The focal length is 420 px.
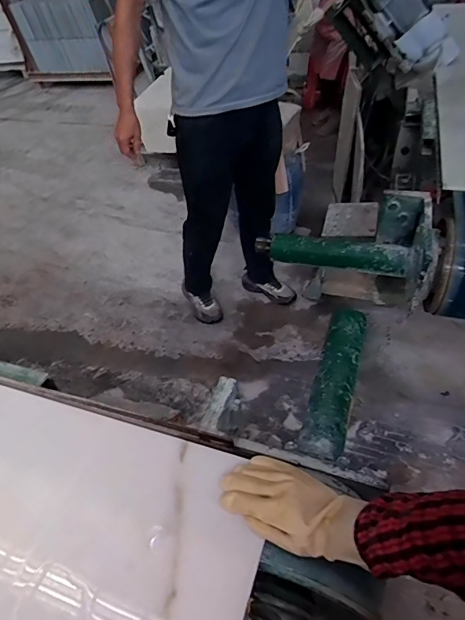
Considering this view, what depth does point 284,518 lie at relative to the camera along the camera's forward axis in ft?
1.786

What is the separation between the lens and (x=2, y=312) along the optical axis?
82.30 inches

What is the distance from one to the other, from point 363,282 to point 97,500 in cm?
142.7

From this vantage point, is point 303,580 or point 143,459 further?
point 143,459

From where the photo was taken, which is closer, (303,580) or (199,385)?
(303,580)

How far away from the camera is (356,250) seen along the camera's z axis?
119.5 cm

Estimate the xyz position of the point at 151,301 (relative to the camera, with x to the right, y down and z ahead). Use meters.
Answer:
(-0.390, -0.040, 2.025)

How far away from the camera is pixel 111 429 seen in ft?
2.350

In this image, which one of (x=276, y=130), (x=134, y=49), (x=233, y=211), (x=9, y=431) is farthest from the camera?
(x=233, y=211)

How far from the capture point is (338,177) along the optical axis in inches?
97.10

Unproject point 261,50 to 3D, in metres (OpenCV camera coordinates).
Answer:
(0.085, -0.759, 1.225)

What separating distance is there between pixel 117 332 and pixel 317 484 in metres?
1.482

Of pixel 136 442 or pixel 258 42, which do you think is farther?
pixel 258 42

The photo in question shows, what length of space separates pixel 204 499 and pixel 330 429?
0.292 m

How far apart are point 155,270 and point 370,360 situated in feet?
3.884

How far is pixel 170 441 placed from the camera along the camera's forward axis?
2.273ft

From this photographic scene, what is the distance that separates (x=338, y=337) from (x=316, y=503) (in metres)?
0.444

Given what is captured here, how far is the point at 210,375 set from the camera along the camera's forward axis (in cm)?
172.9

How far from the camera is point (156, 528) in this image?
1.904 feet

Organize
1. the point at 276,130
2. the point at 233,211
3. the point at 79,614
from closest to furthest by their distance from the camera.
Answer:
the point at 79,614 → the point at 276,130 → the point at 233,211

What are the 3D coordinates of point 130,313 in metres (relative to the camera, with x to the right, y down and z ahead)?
(-0.490, 0.018, 1.999)

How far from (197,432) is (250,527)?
0.562 feet

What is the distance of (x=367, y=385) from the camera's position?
1.658 metres
